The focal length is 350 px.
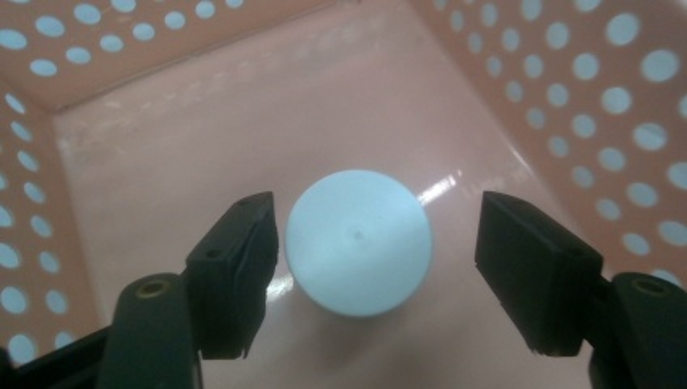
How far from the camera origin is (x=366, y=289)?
0.09m

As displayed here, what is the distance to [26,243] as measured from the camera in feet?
0.39

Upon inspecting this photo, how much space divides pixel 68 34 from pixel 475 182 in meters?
0.19

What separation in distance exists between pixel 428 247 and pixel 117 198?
0.14 metres

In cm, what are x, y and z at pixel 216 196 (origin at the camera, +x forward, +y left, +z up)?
(15.7, 5.7, -0.1)

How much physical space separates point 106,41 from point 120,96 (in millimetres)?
26

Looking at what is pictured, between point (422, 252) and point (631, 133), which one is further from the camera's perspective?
point (631, 133)

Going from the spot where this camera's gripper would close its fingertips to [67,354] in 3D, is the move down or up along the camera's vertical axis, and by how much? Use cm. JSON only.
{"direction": "down", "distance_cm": 2.1}

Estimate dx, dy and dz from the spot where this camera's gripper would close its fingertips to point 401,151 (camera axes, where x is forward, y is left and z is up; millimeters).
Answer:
(52, -17, 28)

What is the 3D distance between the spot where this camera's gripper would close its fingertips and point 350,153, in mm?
58

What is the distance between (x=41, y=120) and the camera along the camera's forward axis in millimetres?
161

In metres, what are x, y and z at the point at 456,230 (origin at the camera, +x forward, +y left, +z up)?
(0.153, -0.049, -0.016)

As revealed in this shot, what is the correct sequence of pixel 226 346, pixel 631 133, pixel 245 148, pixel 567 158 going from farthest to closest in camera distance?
pixel 245 148, pixel 567 158, pixel 631 133, pixel 226 346

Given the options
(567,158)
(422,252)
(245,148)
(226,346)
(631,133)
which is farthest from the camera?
(245,148)

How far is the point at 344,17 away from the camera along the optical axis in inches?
7.49

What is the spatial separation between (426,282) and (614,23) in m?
0.11

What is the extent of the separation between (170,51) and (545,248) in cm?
18.5

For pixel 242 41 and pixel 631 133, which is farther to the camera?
pixel 242 41

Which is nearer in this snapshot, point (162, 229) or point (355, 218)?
point (355, 218)

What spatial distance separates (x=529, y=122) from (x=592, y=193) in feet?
0.13

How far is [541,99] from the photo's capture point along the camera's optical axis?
141 mm

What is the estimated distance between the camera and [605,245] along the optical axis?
14.2 cm

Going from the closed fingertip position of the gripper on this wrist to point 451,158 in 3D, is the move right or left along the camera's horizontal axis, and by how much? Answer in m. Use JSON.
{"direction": "right", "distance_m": 0.040}

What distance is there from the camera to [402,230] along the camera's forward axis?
0.10 metres

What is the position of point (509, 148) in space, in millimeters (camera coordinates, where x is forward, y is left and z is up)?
(164, -78, 22)

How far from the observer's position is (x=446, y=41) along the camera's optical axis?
17.8 centimetres

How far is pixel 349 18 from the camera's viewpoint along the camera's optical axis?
19.0cm
